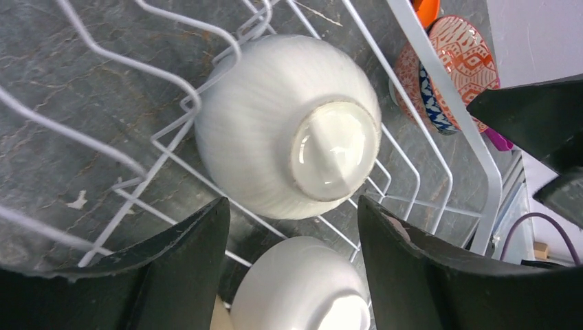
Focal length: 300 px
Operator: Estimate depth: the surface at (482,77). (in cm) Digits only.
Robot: 32.2
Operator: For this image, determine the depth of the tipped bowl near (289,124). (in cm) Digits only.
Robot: 13.8
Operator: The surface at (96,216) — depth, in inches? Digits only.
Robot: 6.8
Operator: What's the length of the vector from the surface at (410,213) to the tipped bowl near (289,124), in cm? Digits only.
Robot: 28.8
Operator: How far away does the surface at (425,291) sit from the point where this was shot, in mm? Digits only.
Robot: 71
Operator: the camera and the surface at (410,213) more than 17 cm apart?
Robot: yes
